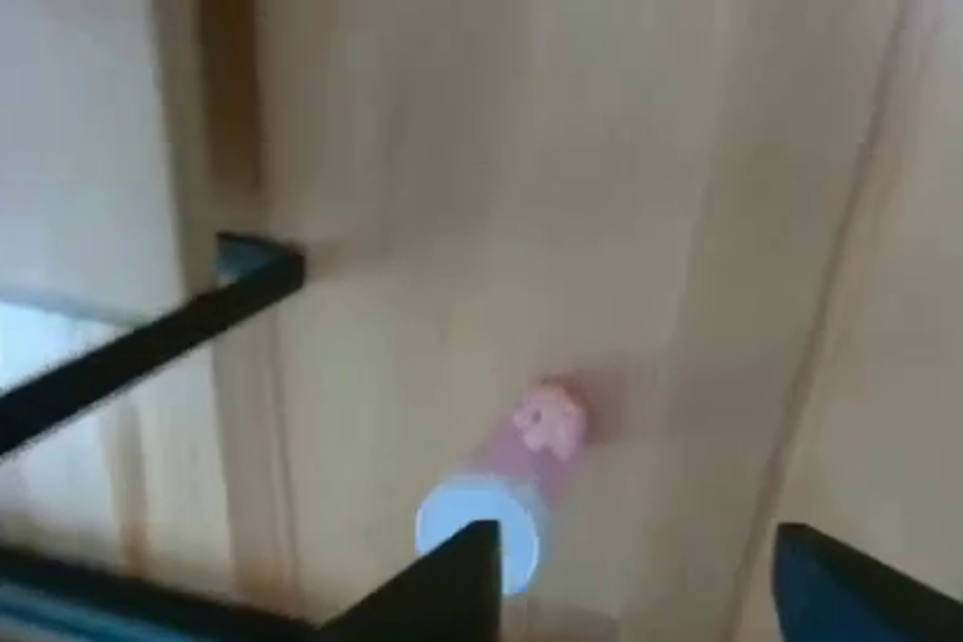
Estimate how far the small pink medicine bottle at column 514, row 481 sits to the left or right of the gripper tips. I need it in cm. 2.2 cm to the left
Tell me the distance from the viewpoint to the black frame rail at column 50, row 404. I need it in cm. ~12.6 cm
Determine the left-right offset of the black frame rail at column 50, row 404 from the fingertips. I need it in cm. 9.7 cm to the left
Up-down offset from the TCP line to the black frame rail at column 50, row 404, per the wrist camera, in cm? 1.5 cm up
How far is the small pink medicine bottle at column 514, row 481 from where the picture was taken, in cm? ~15.6 cm
